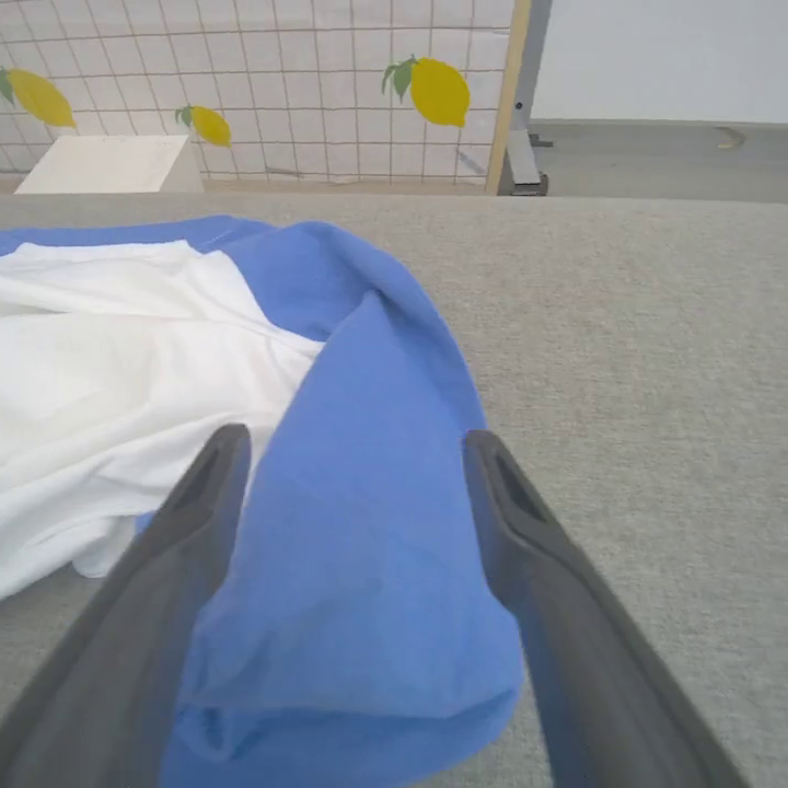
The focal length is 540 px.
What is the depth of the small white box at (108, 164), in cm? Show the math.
True size: about 24.3 cm
Edge pixels: (36, 164), (197, 164)
Size in the image = 197 - 36 = 161 px
Depth = focal length * true size / size in the image = 540 * 24.3 / 161 = 81.5 cm
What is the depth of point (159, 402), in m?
0.198
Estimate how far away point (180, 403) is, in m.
0.200
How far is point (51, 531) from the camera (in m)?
0.180
